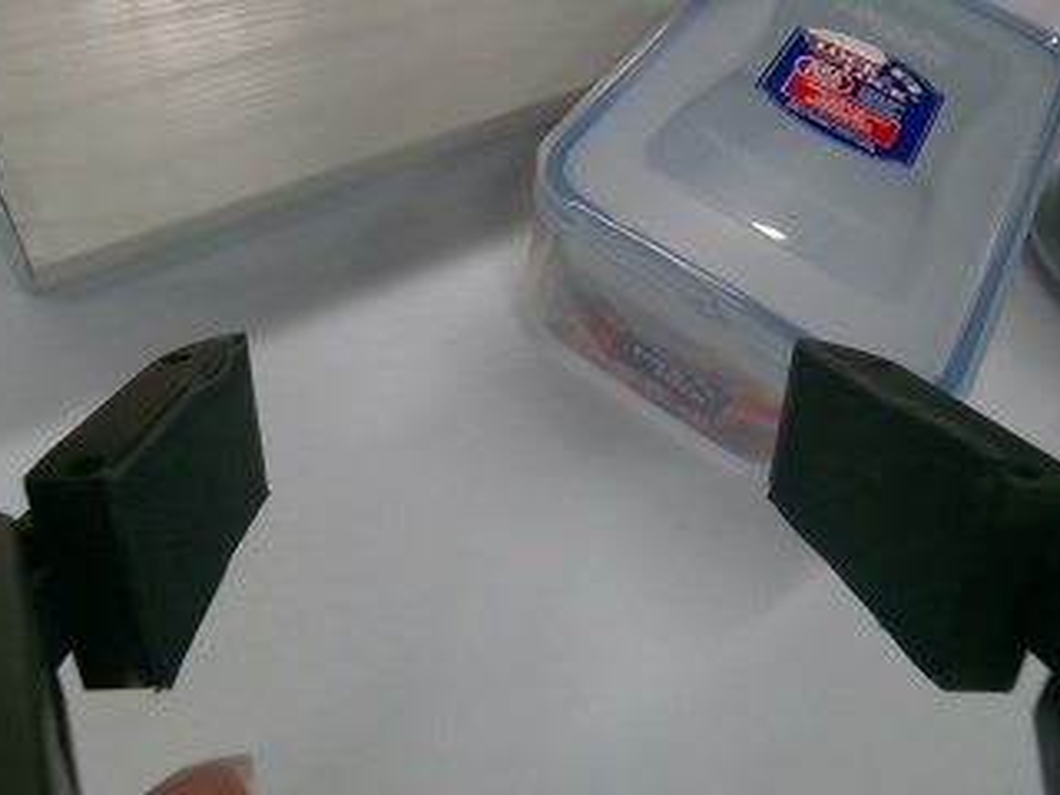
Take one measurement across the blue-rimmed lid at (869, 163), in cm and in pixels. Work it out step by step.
Physical size ≈ 12.3 cm
Opposite edges: (617, 72), (1025, 219)
Size in pixels = √((1025 - 617)² + (219 - 72)²) = 434 px
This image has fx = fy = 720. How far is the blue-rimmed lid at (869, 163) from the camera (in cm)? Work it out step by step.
Distance from the camera = focal length · physical size / size in pixels = 720 · 12.3 / 434 = 20.4 cm
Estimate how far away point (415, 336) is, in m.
0.240
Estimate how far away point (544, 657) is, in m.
0.195
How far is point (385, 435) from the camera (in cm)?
22.1
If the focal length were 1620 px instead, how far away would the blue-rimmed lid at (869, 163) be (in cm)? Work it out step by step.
Distance from the camera = focal length · physical size / size in pixels = 1620 · 12.3 / 434 = 45.9 cm
